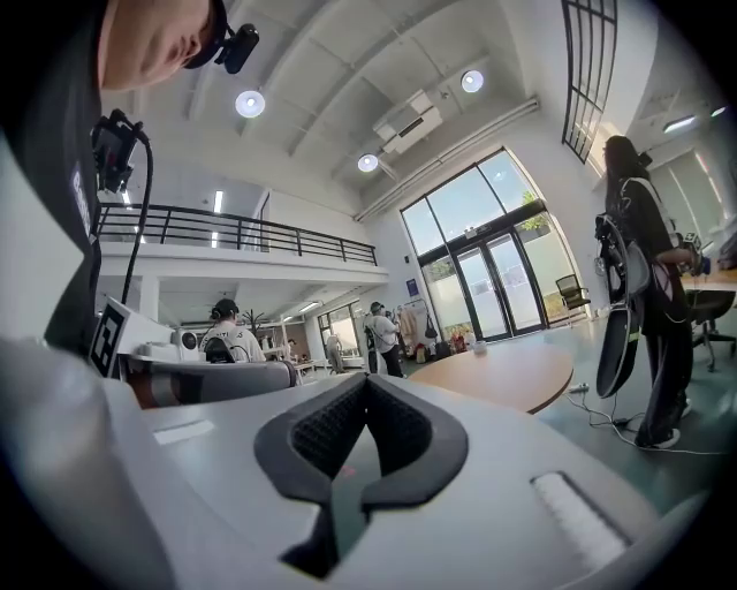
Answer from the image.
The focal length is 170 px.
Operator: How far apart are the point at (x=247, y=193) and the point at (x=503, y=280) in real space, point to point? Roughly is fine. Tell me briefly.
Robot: Best guess: 23 ft.
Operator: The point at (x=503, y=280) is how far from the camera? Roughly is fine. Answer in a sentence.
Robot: I'd estimate 11 ft.
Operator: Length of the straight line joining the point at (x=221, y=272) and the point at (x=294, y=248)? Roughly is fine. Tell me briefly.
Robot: Roughly 5 ft in a straight line.
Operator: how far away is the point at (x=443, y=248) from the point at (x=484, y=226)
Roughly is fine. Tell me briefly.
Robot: About 4 ft.
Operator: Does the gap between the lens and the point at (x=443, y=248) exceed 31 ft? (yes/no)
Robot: No.
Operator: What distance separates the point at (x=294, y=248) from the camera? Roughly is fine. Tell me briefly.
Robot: Roughly 12 ft from the viewpoint.
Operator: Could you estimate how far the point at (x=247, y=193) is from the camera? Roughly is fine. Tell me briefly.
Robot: 13 ft, roughly.
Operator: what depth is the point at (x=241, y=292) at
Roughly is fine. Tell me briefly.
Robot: 10 ft, roughly.
